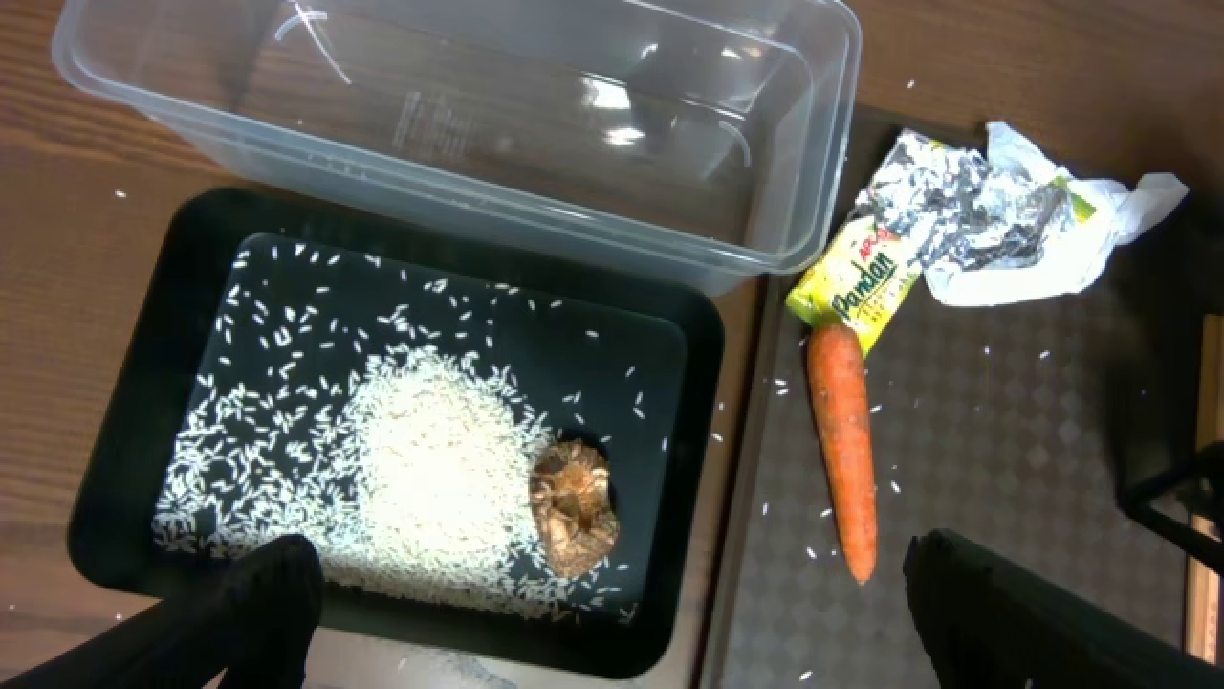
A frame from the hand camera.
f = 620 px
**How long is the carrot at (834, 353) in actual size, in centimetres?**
approximately 13.4 cm

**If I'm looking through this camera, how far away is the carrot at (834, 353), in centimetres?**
approximately 32.1 cm

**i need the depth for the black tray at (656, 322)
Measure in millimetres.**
approximately 343 mm

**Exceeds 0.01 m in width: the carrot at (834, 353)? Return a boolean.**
true

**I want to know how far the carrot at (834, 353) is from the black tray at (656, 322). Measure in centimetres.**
approximately 9.5 cm

